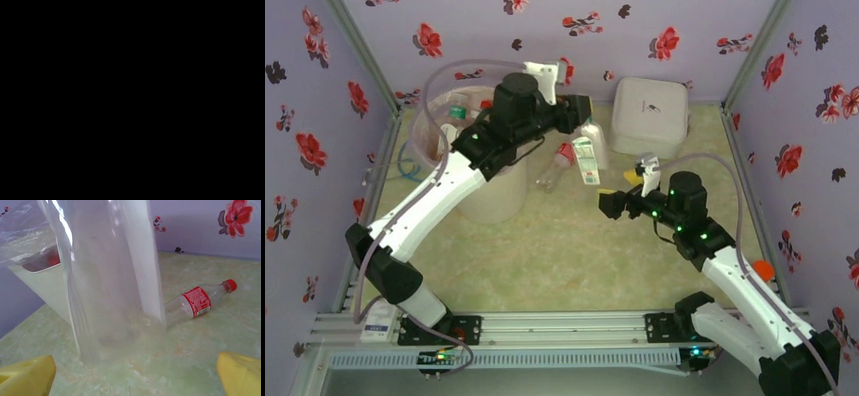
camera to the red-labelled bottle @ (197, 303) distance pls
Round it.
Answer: 14 in.
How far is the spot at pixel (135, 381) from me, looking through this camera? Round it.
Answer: 13 in.
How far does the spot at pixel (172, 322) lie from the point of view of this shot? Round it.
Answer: 16 in.
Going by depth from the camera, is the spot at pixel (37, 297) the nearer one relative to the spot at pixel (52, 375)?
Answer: No.
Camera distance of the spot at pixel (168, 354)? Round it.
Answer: 14 in.
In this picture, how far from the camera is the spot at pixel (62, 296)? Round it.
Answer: 12 in.
